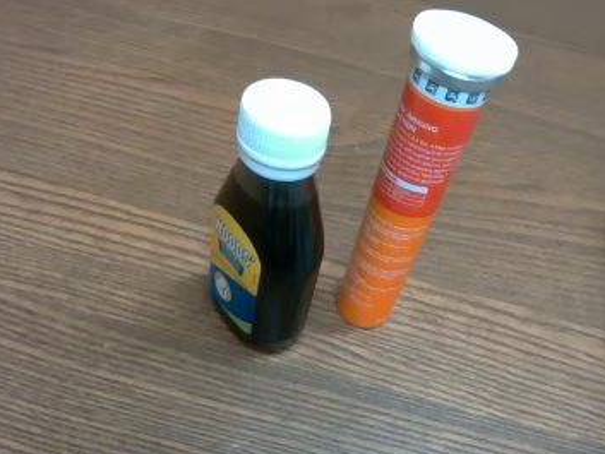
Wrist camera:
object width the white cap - 2.8cm
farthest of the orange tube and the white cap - The orange tube
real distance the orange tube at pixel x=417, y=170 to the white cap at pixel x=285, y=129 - 5.2cm
